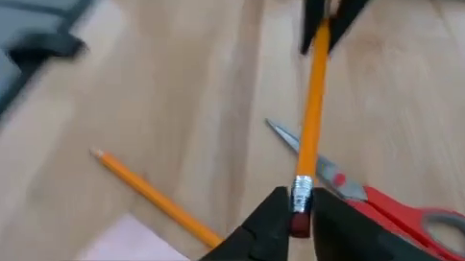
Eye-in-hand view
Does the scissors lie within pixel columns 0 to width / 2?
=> No.
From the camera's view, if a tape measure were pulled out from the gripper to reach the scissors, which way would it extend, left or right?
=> Right.
